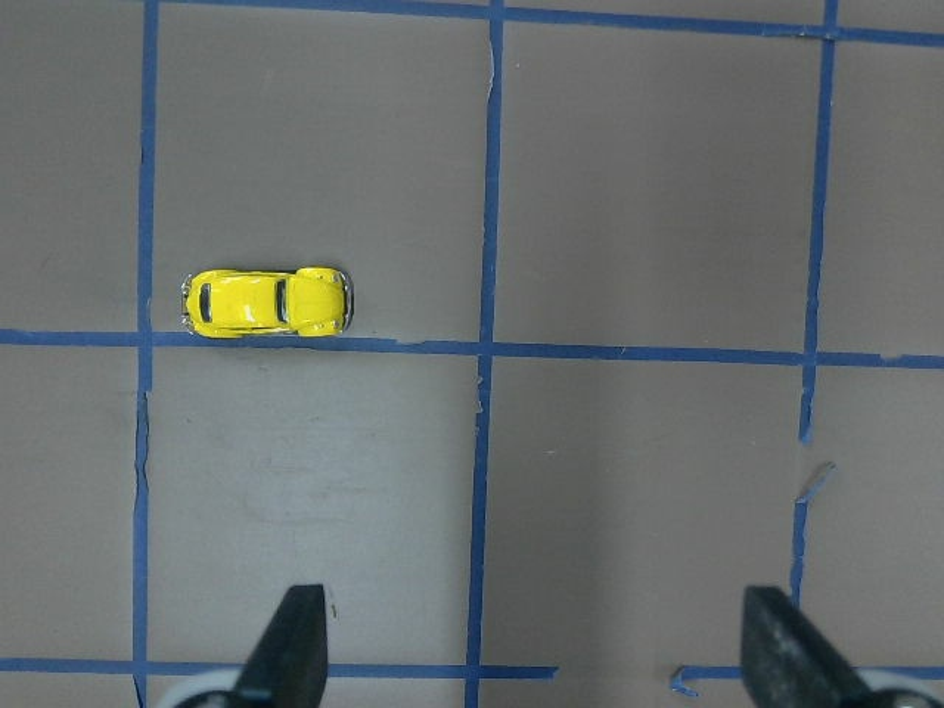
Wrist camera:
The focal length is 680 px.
> How much do the fingers need to go left or right to get in line with the car at (310, 301)? I need it in metres. Leave out the unit. Count left as positive.
0.126
> Along the gripper's pointing direction, how far is the fingertip plane from the car at (310, 301)? I need it in metres. Leave out the unit.
0.306
